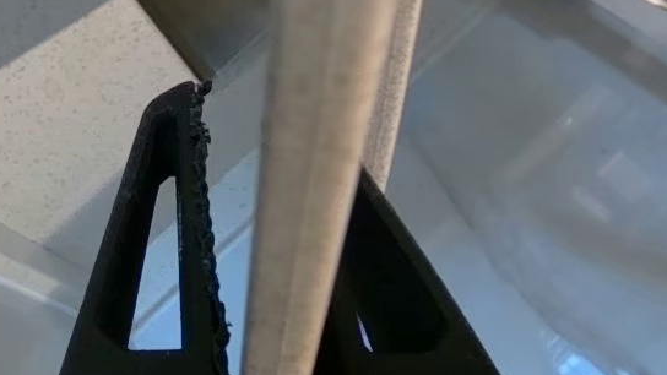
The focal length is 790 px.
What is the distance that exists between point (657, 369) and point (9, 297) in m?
0.396

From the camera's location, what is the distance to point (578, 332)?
550mm

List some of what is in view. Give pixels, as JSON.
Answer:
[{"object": "board", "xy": [345, 1]}]

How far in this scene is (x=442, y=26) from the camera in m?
0.617

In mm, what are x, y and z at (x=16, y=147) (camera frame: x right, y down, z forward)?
(-187, -23, 440)

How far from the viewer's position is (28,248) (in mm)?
492

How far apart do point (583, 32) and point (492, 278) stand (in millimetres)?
187

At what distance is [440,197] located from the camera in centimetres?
58.7

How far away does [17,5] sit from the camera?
14.64 inches

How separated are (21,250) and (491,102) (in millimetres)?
345

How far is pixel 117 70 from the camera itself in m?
0.459

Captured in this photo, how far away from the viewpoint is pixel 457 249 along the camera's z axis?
22.69 inches

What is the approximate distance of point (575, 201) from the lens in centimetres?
57.4

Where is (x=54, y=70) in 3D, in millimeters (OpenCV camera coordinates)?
(-157, -66, 421)

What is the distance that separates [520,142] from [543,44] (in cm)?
7.5
